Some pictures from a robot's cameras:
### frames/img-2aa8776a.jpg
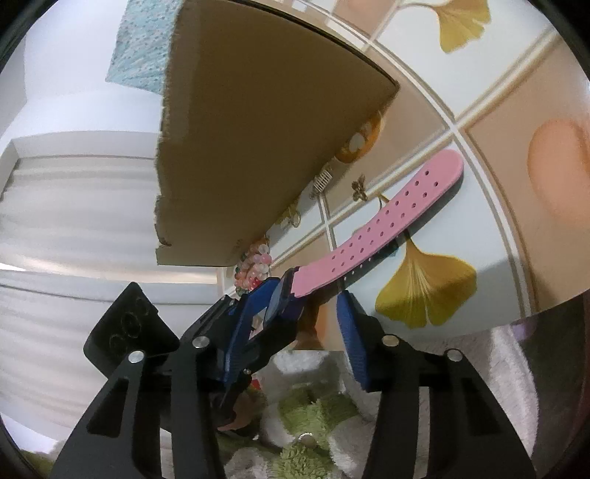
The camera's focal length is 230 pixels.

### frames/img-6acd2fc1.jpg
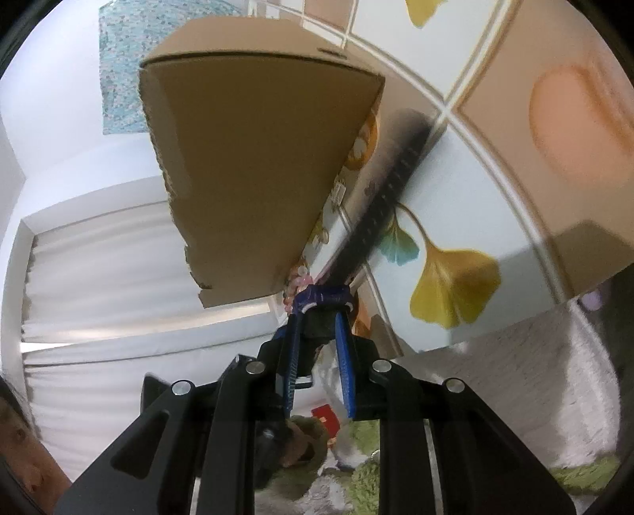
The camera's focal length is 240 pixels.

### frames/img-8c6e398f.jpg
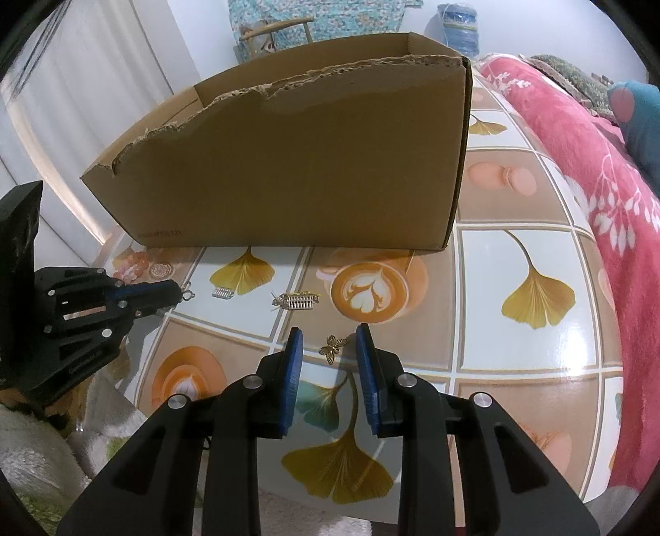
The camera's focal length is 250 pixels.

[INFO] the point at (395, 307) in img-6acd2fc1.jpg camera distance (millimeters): 121
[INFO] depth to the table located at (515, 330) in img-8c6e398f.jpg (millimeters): 105
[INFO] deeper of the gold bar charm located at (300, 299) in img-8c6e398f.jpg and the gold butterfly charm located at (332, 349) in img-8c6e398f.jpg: gold bar charm
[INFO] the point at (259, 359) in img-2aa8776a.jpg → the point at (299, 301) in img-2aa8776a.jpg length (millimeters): 43
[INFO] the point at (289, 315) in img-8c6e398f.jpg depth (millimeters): 147
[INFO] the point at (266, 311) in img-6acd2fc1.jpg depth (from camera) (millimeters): 1429
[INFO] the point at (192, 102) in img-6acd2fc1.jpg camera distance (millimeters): 75
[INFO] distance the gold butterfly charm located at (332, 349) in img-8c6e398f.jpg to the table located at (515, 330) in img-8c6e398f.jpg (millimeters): 101
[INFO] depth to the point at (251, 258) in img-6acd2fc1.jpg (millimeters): 217
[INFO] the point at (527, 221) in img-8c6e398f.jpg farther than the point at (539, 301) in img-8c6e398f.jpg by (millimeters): 26
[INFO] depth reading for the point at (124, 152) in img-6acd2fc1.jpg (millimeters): 1354
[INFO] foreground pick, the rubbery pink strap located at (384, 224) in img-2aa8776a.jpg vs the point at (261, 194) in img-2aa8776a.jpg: rubbery pink strap located at (384, 224) in img-2aa8776a.jpg
